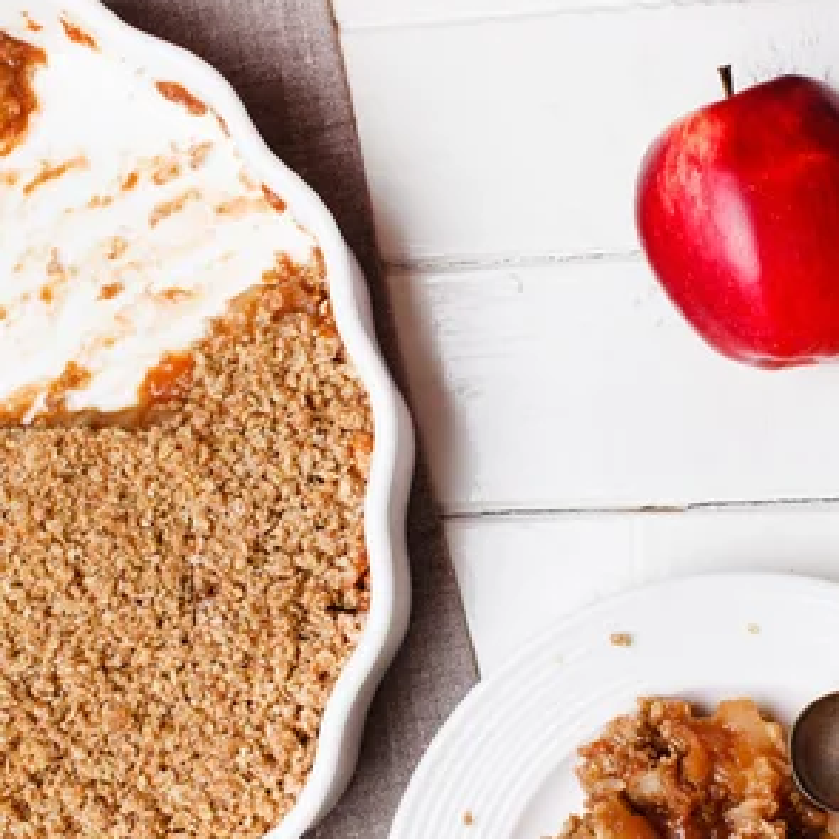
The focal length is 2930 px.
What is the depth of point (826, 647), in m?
0.820
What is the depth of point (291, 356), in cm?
83.5
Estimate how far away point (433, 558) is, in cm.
84.9
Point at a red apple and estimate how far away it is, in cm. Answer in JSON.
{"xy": [775, 223], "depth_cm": 77.5}
